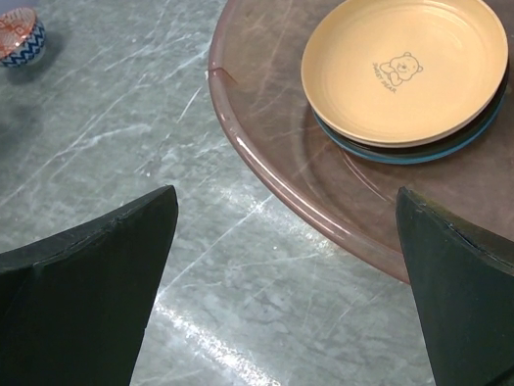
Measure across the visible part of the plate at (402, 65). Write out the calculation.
True size: about 19.7 cm
Edges: (302, 63), (506, 63)
Size in pixels = 506 - 302 = 204 px
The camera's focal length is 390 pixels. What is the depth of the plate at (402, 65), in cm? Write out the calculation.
Depth = focal length * true size / size in pixels = 390 * 19.7 / 204 = 37.7 cm
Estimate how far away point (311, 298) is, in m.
0.364
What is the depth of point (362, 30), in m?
0.429
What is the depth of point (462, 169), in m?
0.375
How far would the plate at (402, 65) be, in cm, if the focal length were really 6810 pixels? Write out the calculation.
Depth = focal length * true size / size in pixels = 6810 * 19.7 / 204 = 657.6 cm
